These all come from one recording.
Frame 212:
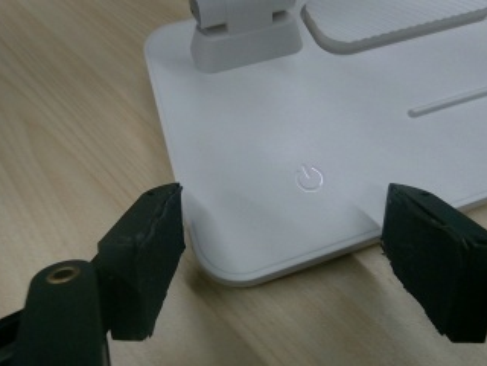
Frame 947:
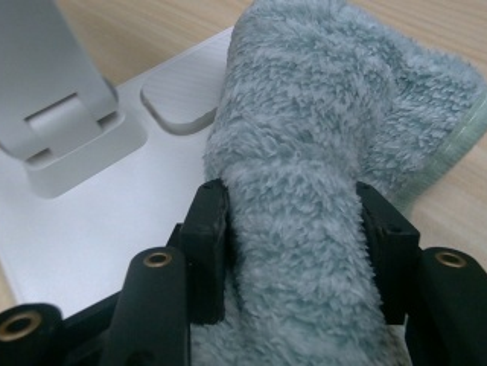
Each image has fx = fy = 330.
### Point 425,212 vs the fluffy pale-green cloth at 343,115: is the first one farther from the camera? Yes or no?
yes

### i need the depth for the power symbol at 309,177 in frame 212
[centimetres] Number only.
10.9

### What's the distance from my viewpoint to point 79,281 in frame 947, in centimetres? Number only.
12.4

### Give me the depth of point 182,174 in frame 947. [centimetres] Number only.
14.6

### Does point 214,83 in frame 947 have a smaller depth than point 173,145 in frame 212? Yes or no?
no

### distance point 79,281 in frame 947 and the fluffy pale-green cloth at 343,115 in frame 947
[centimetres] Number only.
11.0

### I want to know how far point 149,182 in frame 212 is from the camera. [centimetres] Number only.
13.1

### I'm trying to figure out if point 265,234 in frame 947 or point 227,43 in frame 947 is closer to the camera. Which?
point 265,234 in frame 947

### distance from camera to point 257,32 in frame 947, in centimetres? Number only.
9.4

